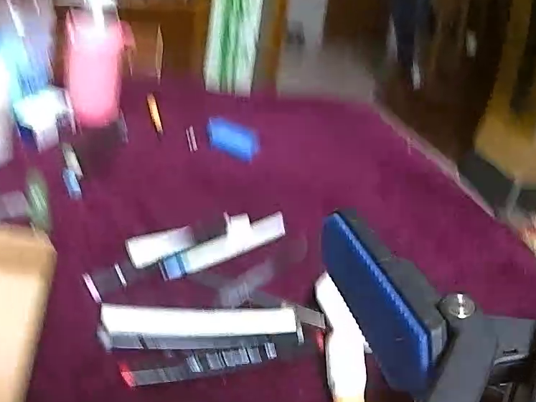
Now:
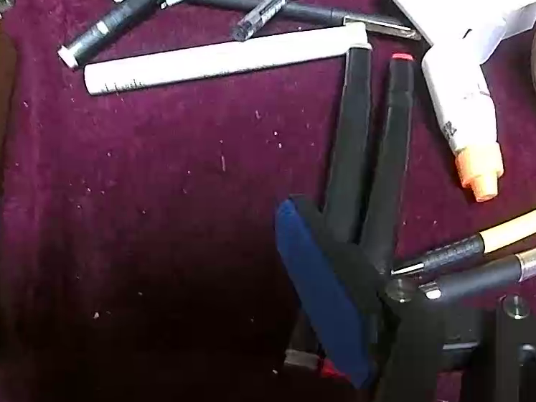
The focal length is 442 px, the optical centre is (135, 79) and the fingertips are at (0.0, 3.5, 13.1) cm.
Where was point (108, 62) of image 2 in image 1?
[120, 305]
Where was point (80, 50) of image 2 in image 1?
[103, 291]
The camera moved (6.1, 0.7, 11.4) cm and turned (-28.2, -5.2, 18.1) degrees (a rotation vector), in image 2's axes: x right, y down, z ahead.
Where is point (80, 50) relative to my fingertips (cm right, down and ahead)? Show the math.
Match in image 1: (103, 291)
Lens distortion: noticeable, but triangulation still works here
Without the rotation = (103, 291) rotated by (28.2, 5.2, -18.1) degrees = (173, 56)
Shift in x = 173 - 80 = 93 px
Pixels from centre = 173 - 135 = 38 px
Depth = (focal length × move right - pixels from centre × move ahead) / shift = (442 × 6.1 - 38 × 11.4) / 93 = (2696.2 - 433.2) / 93 = 2263 / 93 = 24.3 cm
Right of the camera = (x - centre x) × depth / focal length = (80 - 135) × 24.3 / 442 = -3.0 cm
Down from the camera = (y - centre y) × depth / focal length = (50 - 79) × 24.3 / 442 = -1.6 cm
Offset = (right, down, depth) - fingertips = (-3.0, -1.6, 24.3) - (0.0, 3.5, 13.1) = (-3.0, -5.1, 11.2) cm
If I closed now, would that point be between the fingertips? no
